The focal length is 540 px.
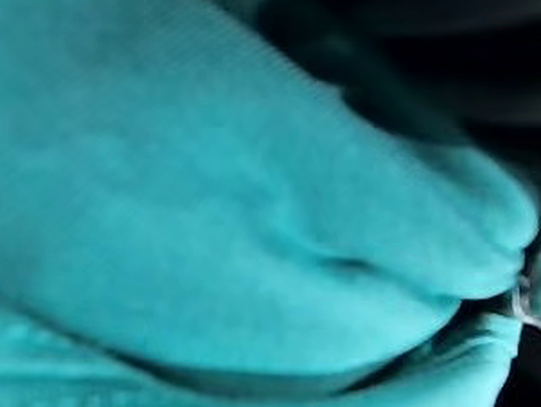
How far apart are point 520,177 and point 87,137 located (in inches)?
2.46

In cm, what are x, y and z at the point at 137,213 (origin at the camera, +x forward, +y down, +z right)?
(6.5, 0.1, -1.6)

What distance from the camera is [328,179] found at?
0.070 meters

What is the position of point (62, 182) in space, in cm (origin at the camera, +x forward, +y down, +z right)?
(6.3, -0.2, -2.4)

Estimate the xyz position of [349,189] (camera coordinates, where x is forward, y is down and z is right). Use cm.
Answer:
(7.0, -0.2, 1.0)

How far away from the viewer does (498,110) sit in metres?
0.076

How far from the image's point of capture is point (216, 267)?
2.68 inches

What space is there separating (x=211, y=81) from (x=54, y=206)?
0.92 inches

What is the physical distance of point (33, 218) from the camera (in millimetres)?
63

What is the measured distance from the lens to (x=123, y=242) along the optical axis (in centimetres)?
6.5

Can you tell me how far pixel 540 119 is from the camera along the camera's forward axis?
0.074 metres

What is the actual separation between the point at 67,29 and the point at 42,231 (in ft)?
0.075

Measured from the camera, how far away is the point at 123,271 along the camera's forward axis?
2.62 inches

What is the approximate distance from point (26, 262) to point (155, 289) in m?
0.016

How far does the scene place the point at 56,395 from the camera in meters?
0.067

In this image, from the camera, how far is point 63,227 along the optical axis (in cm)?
6.4
